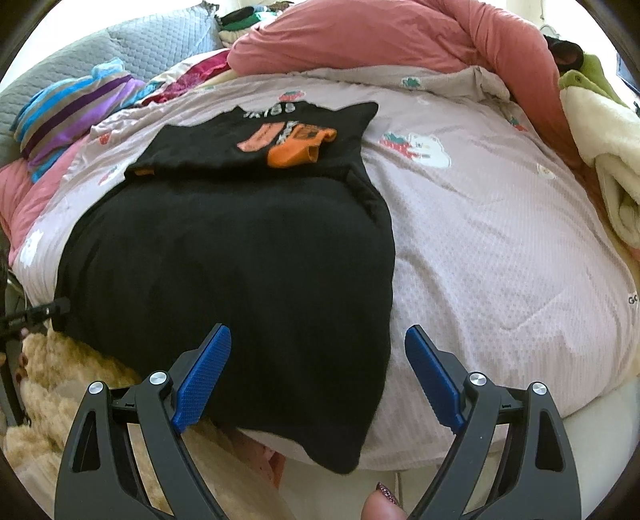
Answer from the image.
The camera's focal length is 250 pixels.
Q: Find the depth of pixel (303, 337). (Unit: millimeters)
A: 140
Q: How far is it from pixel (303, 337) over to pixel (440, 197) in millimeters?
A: 178
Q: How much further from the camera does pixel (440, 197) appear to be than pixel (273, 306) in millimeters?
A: 60
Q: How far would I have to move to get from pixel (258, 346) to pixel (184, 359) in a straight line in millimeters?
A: 64
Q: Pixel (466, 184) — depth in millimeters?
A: 221
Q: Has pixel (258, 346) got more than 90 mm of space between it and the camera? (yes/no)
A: yes
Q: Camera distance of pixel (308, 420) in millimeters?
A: 126
